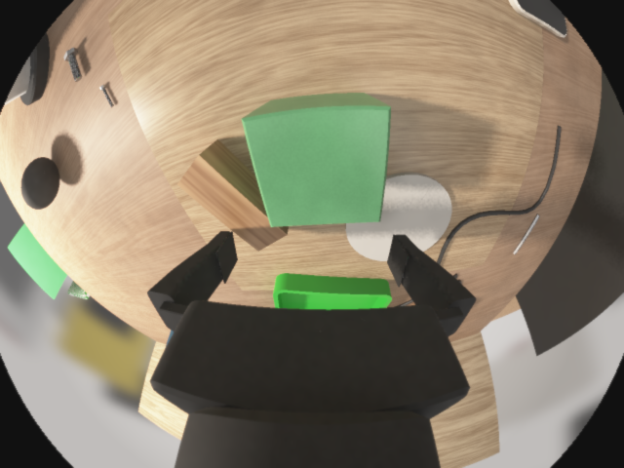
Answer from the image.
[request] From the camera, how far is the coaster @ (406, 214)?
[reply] 14.9 cm.
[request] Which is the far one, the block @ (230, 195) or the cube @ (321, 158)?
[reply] The block.
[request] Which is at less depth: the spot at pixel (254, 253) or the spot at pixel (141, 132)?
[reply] The spot at pixel (141, 132).
